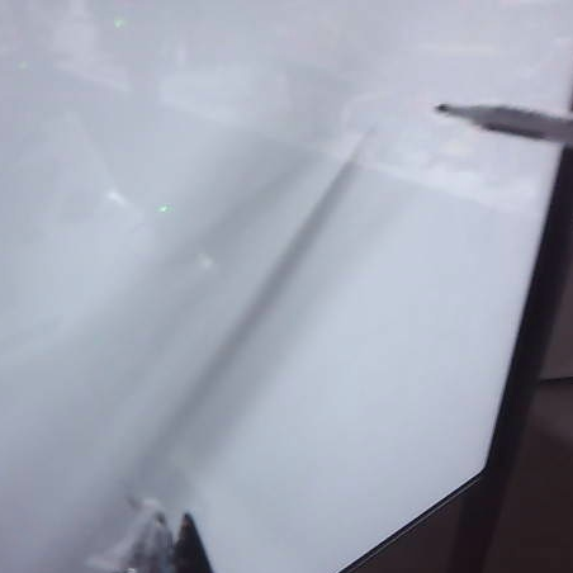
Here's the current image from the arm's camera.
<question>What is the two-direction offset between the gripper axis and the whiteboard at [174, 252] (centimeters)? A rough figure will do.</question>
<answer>Move the gripper 2 cm left and 4 cm down.</answer>
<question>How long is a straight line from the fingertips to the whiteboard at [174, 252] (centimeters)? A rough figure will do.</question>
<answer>21 cm in a straight line.</answer>
